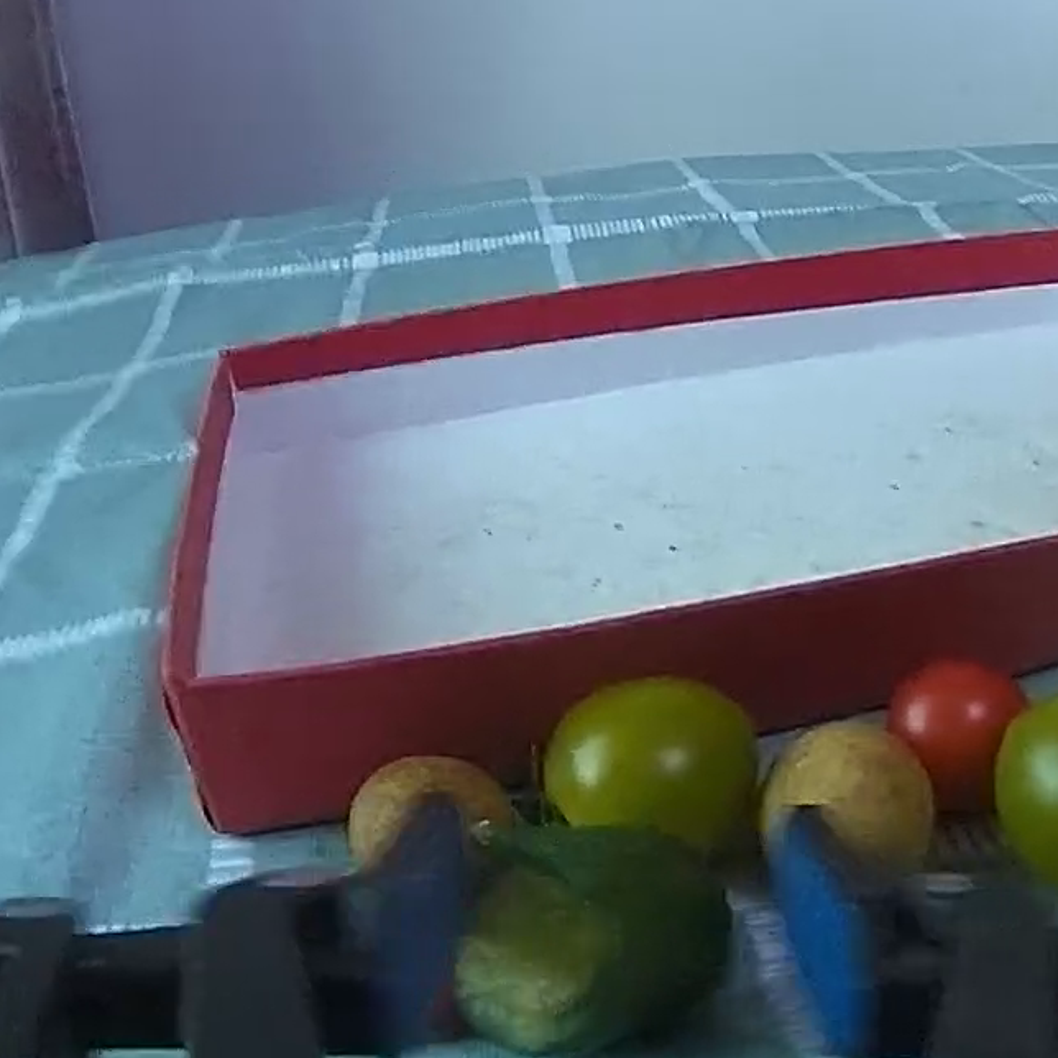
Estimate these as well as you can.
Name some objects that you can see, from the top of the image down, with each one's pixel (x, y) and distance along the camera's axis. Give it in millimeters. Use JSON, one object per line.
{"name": "red cherry tomato", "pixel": [953, 715], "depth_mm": 205}
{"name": "green tomato", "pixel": [676, 758], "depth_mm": 195}
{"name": "small brown potato", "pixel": [871, 789], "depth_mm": 188}
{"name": "small brown potato", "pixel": [383, 802], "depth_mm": 192}
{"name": "dark green vegetable", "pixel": [579, 942], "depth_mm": 155}

